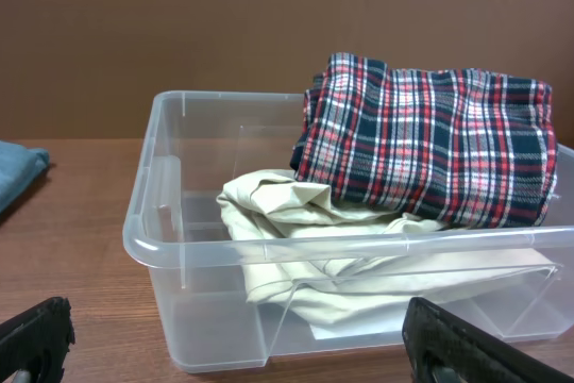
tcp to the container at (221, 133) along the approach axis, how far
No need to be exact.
33 cm.
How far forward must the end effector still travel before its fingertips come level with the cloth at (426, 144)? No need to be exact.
17 cm.
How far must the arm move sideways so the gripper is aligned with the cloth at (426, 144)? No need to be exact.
Right by 14 cm.
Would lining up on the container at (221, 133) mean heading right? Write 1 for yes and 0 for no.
0
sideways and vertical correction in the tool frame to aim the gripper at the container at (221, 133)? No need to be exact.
Left by 2 cm, down by 5 cm.
